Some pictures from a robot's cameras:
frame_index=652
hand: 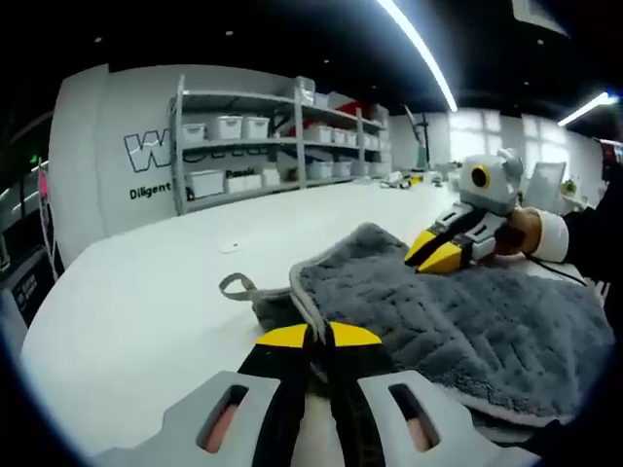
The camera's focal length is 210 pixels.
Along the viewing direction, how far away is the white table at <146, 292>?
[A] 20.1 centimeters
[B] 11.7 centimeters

A

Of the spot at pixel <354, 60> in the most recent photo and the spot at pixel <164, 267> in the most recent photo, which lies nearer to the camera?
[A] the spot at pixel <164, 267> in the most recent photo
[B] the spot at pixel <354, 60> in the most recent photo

A

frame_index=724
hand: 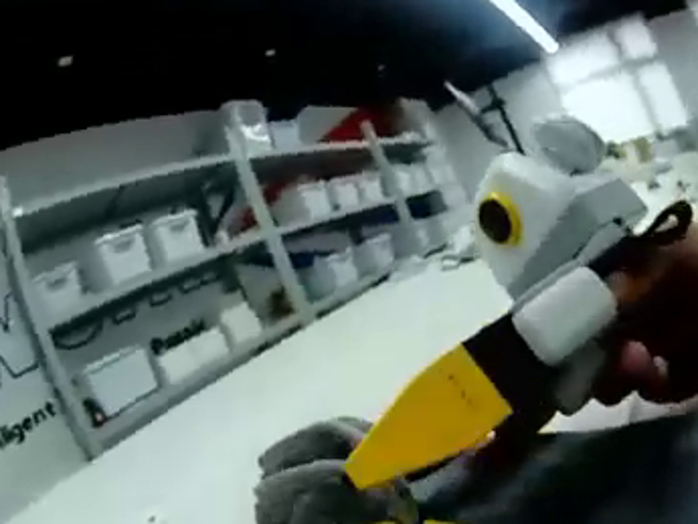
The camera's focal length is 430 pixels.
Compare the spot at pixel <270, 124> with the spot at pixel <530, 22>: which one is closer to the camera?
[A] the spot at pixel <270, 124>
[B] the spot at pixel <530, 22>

A

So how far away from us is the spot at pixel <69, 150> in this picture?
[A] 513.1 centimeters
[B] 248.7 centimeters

B

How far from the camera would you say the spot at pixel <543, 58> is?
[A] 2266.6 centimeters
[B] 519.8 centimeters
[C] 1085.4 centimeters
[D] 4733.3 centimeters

B

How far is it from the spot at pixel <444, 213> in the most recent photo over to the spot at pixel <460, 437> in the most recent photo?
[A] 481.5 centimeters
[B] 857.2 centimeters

A

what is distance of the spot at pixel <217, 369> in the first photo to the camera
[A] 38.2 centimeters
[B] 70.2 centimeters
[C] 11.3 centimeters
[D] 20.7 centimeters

C

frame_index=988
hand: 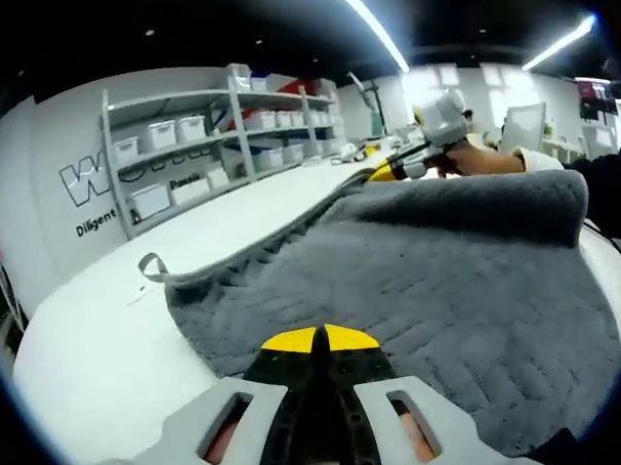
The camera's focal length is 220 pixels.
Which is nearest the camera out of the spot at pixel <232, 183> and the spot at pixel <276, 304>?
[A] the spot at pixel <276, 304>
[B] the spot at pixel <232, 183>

A

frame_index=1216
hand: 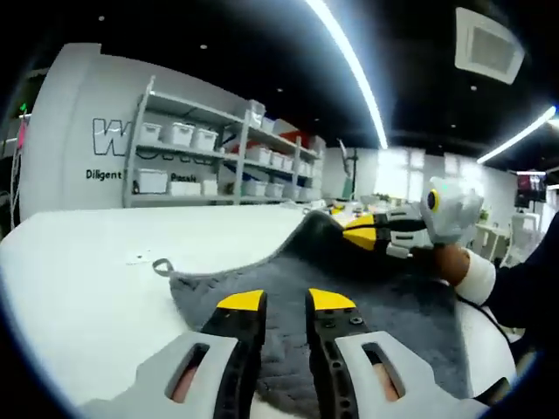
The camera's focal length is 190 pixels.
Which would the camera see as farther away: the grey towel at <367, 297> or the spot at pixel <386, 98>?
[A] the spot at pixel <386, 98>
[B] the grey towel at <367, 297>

A

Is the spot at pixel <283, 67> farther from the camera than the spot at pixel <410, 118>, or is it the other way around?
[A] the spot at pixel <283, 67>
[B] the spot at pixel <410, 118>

B

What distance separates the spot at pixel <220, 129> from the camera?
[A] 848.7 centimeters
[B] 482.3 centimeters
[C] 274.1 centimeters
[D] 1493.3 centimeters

C

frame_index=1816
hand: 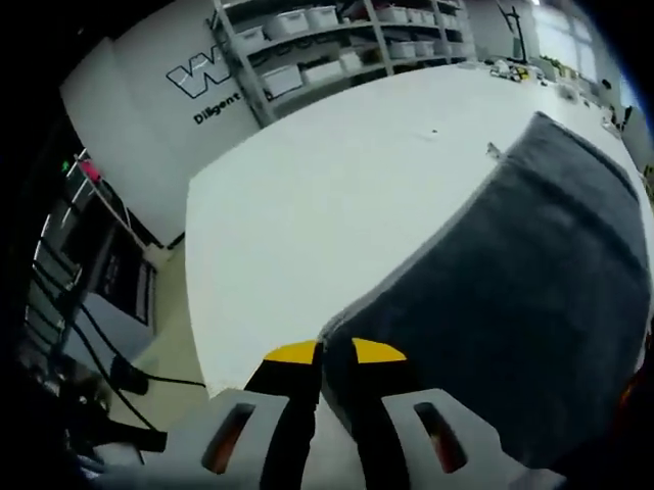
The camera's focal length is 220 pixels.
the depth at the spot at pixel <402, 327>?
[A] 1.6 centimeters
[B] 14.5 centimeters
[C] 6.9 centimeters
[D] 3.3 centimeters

B

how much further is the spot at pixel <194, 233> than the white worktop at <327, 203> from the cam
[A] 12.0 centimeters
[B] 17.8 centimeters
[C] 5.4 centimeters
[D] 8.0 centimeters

D

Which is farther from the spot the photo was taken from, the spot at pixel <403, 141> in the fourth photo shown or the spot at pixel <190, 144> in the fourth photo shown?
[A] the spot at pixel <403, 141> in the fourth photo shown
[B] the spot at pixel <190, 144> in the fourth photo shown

A

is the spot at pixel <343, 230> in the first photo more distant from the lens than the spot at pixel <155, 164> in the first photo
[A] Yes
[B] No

B

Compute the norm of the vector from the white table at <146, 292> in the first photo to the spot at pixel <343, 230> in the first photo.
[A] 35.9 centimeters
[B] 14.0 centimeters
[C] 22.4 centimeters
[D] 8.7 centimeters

A

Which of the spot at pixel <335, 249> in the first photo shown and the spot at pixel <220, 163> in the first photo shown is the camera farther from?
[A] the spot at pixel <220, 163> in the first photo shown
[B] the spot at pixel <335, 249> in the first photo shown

A

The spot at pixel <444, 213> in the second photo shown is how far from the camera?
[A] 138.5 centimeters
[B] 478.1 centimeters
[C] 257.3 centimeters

B

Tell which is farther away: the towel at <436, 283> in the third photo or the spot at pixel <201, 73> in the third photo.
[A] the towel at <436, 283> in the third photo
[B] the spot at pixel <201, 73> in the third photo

B

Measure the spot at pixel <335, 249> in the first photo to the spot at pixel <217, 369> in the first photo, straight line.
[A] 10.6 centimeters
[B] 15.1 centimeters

B

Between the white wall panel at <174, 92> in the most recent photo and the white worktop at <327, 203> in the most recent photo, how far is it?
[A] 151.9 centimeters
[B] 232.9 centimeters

B

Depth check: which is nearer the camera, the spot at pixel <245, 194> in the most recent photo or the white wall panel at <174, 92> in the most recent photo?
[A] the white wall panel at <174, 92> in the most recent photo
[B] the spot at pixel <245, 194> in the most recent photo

B

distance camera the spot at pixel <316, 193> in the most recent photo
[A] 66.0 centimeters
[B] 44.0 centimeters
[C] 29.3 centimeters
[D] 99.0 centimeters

C

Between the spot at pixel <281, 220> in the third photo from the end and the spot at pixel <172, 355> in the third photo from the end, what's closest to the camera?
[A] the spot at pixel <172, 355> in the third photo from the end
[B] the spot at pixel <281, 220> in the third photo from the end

A

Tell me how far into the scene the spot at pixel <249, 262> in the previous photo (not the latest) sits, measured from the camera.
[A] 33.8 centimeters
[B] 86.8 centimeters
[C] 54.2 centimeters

A

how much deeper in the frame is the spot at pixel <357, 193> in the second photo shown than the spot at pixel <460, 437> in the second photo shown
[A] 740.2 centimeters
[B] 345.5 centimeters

B

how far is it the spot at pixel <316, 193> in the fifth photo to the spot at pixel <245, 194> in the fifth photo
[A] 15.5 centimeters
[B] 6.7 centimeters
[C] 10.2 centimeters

A

